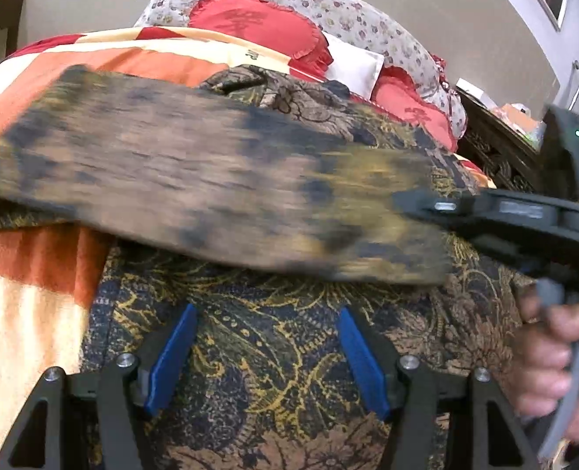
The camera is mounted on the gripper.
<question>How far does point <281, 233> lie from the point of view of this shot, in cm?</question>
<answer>12.7 cm</answer>
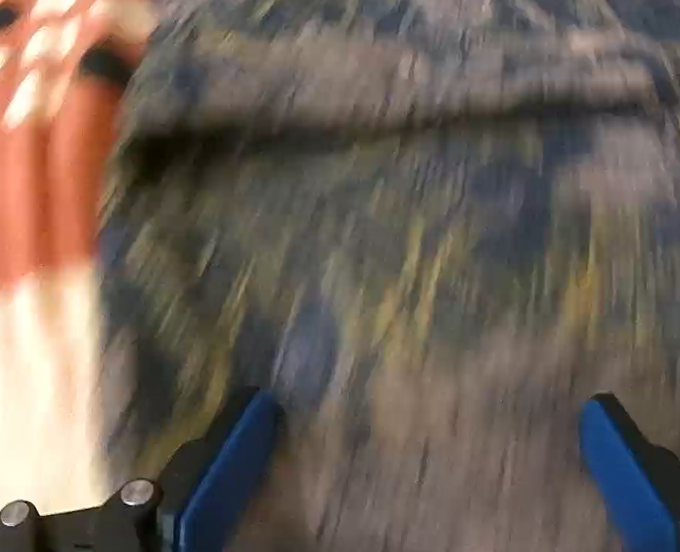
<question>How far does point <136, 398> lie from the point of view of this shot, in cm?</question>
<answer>10.7 cm</answer>
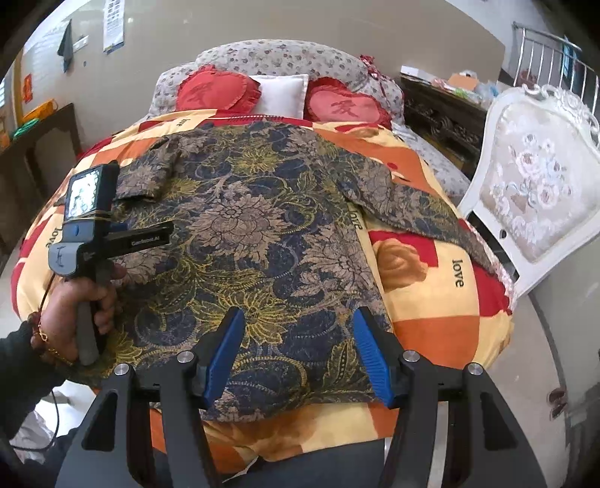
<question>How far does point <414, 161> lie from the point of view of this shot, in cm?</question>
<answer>58.1 cm</answer>
